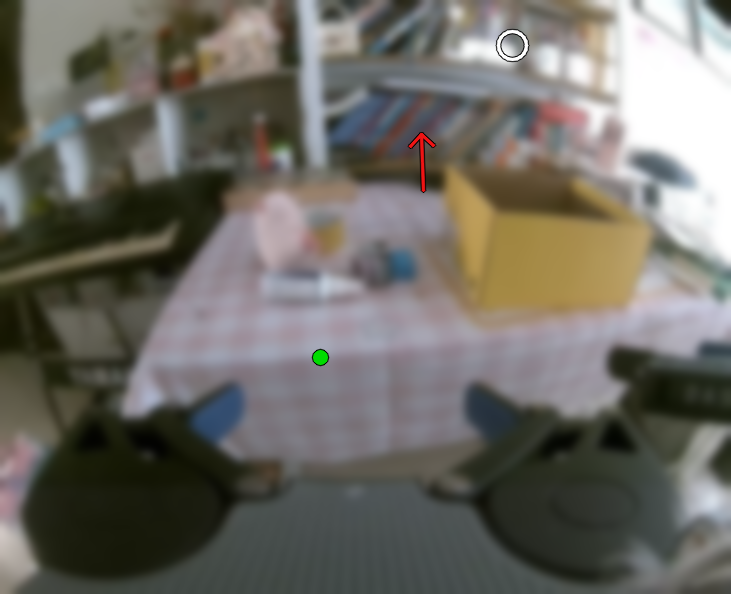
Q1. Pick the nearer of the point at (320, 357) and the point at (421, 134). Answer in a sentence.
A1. The point at (320, 357) is in front.

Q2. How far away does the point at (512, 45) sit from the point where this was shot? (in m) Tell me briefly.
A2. 0.656 metres from the camera.

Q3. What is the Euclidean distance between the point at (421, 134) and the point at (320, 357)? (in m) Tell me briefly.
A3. Roughly 0.763 metres.

